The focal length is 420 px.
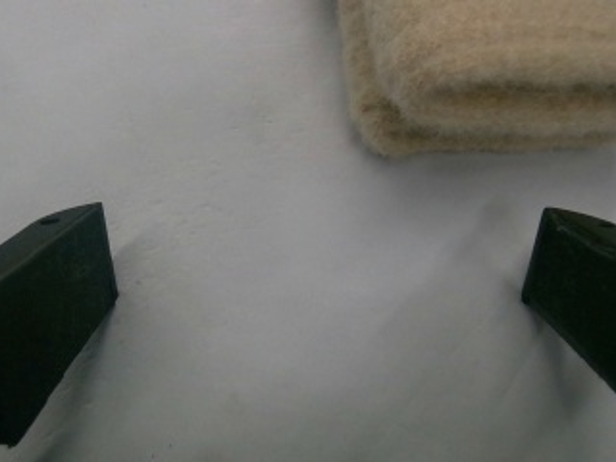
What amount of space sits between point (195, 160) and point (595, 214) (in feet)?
0.343

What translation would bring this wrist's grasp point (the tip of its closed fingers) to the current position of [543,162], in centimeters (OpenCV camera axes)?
(5.8, -2.5, 0.3)

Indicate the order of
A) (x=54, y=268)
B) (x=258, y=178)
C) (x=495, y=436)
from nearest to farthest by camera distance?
(x=54, y=268) < (x=495, y=436) < (x=258, y=178)

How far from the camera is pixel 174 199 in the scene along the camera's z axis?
0.103m

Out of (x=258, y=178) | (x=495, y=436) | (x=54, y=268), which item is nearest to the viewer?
(x=54, y=268)

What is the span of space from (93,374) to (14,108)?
77mm

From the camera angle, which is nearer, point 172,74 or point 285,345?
point 285,345

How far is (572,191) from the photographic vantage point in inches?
4.41

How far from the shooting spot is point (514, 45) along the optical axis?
8.0 centimetres

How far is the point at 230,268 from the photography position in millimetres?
97

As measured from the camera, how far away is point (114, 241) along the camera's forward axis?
0.098 meters

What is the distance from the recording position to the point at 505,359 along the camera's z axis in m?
0.093

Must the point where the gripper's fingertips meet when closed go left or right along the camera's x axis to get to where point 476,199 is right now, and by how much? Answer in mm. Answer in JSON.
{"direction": "right", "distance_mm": 37}

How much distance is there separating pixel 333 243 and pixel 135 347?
5.0 cm

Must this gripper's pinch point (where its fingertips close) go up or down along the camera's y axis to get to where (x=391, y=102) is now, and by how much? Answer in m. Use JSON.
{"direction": "up", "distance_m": 0.037}

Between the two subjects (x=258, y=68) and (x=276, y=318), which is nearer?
(x=276, y=318)

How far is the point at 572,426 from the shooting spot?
89mm

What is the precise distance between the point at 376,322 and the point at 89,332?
59mm

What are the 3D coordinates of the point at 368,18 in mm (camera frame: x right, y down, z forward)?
(14, -50, 98)

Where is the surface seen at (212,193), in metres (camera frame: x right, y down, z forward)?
(-0.024, -0.009, 0.104)

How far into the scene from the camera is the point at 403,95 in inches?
3.46

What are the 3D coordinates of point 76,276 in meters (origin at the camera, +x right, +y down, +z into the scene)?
(-0.041, 0.008, 0.071)

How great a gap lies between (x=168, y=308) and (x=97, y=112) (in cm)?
6.0

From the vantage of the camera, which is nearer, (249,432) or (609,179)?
(249,432)

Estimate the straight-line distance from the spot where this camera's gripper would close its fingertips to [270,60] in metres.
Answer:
0.060

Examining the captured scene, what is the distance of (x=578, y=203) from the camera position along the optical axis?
4.36 inches

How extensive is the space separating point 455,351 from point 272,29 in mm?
104
